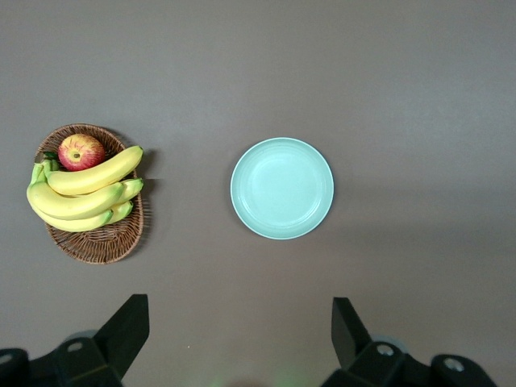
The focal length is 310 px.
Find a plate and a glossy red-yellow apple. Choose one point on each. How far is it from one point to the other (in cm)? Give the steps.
Plate: at (282, 179), depth ~ 62.2 cm
Glossy red-yellow apple: at (81, 152), depth ~ 55.9 cm
Difference in the image plane ~ 36.8 cm
Depth difference = 62.2 - 55.9 = 6.3 cm
Total distance = sqrt(difference in the image plane**2 + depth difference**2) = sqrt(36.8**2 + 6.3**2) = 37.3 cm
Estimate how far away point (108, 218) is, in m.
0.578
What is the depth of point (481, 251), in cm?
63.6
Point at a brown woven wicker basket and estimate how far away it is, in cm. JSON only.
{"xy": [105, 245], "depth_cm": 64.8}
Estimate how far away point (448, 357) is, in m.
0.100
